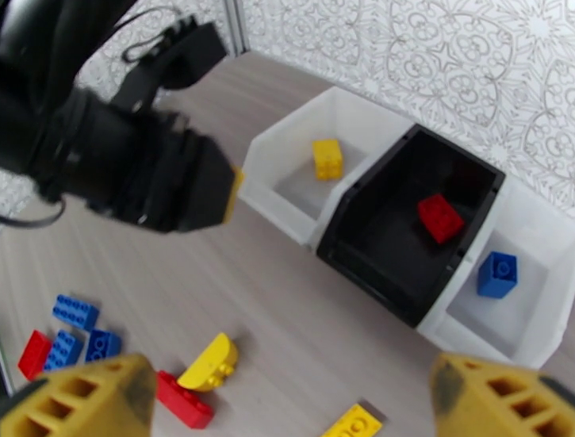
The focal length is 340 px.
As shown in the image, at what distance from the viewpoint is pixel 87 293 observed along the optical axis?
0.35 metres

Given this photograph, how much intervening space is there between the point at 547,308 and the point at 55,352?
525mm

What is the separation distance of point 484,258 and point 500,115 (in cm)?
20.8

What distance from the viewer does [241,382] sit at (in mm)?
278

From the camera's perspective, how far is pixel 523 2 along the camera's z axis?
234mm

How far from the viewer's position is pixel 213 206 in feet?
0.66

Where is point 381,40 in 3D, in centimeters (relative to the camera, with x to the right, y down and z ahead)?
(14.5, -27.8, 44.5)

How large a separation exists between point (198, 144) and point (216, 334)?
20.0cm

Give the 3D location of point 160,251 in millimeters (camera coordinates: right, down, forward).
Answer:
(-152, 39, 374)

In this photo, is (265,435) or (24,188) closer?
(265,435)

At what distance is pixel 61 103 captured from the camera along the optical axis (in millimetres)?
114

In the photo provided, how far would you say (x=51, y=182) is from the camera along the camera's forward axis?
0.14 meters

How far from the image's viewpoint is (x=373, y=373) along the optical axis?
269mm

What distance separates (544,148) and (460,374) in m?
0.42

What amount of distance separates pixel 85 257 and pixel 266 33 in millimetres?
562

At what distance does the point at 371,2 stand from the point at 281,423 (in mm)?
547

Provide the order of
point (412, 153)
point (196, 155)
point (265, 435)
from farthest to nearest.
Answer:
1. point (412, 153)
2. point (265, 435)
3. point (196, 155)

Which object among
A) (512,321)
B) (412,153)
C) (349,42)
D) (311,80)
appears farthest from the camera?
(311,80)

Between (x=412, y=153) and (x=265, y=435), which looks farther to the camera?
(x=412, y=153)

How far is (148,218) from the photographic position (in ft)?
0.50

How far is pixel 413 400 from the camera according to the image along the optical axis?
24.7cm

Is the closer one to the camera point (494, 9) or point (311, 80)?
point (494, 9)

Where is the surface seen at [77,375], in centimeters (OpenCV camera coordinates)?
(-5.9, 4.4, 6.8)
